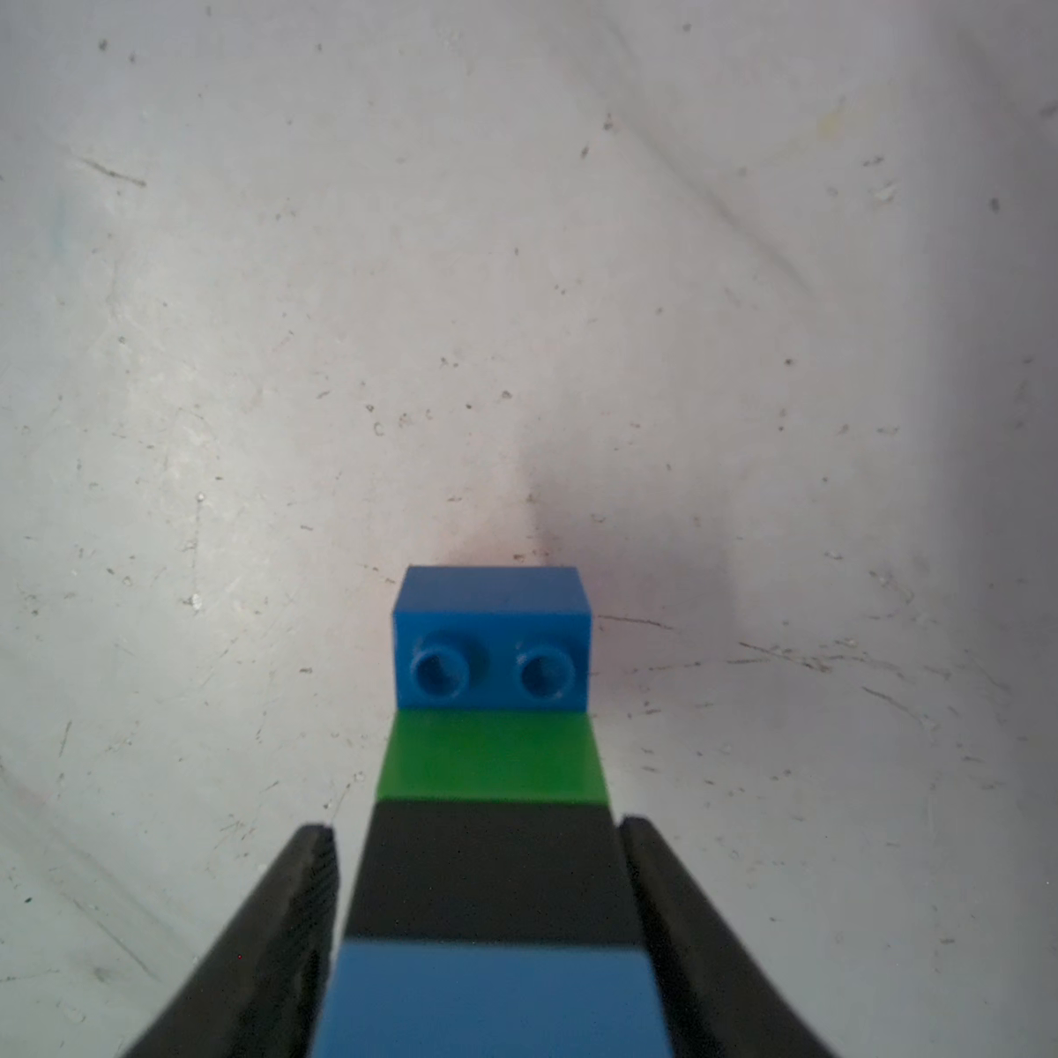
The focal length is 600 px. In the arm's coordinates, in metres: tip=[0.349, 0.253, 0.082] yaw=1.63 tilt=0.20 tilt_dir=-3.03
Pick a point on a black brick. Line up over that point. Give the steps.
Black brick: at (492, 869)
Where the gripper would land: (474, 652)
Error right in the picture ≈ 0.003 m
Error up in the picture ≈ 0.019 m, after correcting for the viewing angle (in raw pixels, the point is below the landing spot)
Picture right, in the arm's axes = (cos(yaw), sin(yaw)) = (cos(1.63), sin(1.63)) = (-0.059, 0.998)
Picture up, in the arm's axes = (-sin(yaw), cos(yaw)) = (-0.998, -0.059)
Move = error right × picture right + error up × picture up = 0.003 × (-0.059, 0.998) + 0.019 × (-0.998, -0.059) = (-0.019, 0.002) m
Goal = tip + move = (0.349, 0.253) + (-0.019, 0.002) = (0.330, 0.255) m
Length of the move = √((-0.019)² + 0.002²) = 0.019 m
Lined up to begin with (within 0.02 m)? 0.019 < 0.02, so yes
